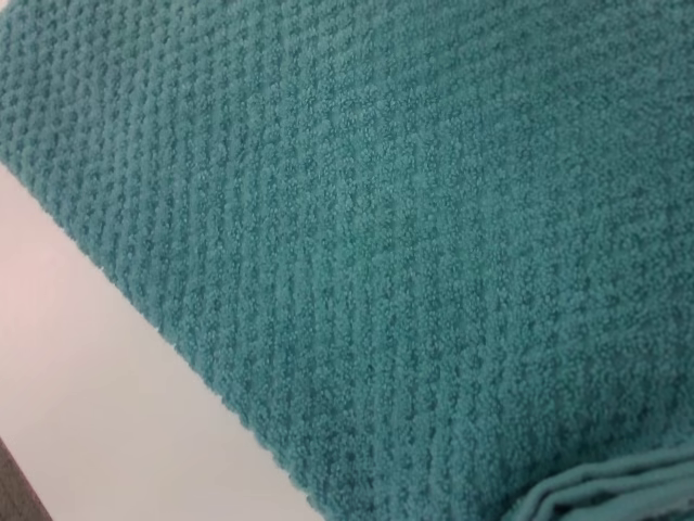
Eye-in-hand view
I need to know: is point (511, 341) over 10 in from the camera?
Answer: Nope
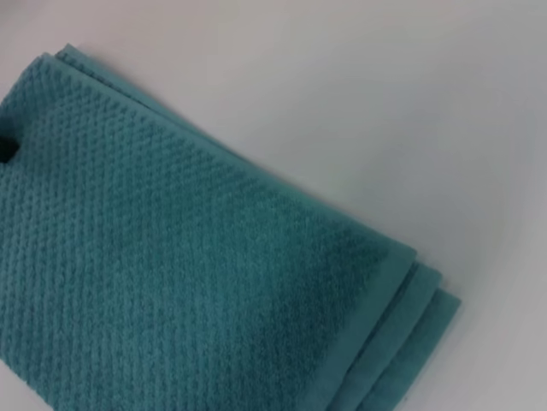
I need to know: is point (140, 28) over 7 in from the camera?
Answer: Yep
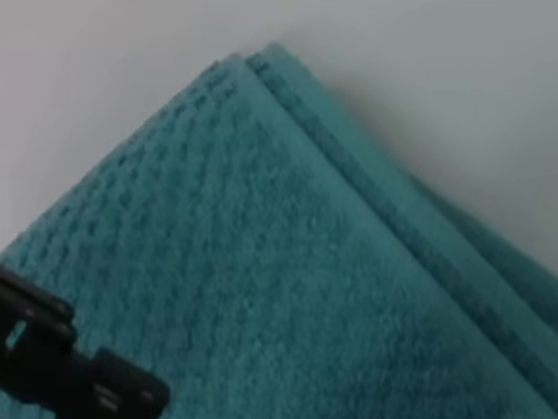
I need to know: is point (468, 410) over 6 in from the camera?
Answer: Yep
